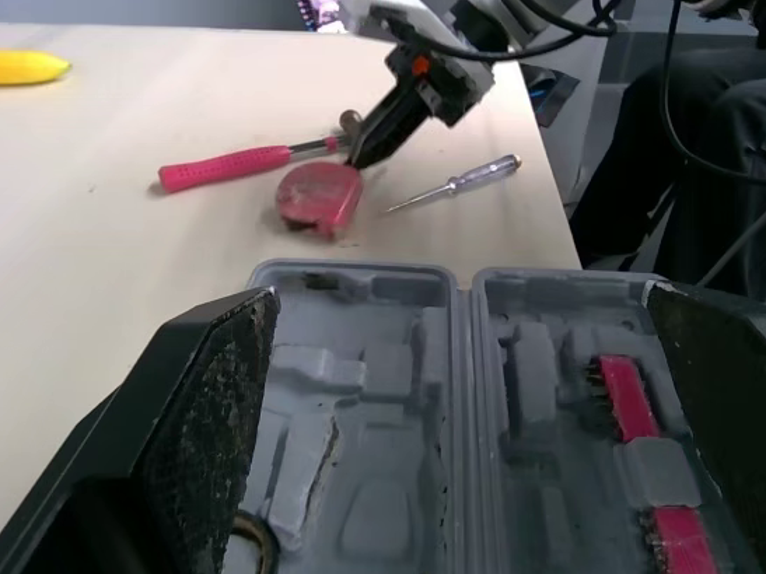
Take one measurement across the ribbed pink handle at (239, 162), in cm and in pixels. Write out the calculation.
Physical span: about 9.8 cm
Edge pixels: (159, 181), (291, 151)
Span in the image = sqrt((291 - 159)^2 + (181 - 151)^2) = 135 px
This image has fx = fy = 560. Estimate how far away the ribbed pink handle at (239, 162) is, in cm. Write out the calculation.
Depth = focal length * physical span / span in the image = 560 * 9.8 / 135 = 40.7 cm
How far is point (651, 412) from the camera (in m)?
0.25
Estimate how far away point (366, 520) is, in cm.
21.7
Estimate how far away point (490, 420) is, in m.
0.24
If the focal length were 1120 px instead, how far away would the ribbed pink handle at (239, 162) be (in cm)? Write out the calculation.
Depth = focal length * physical span / span in the image = 1120 * 9.8 / 135 = 81.3 cm
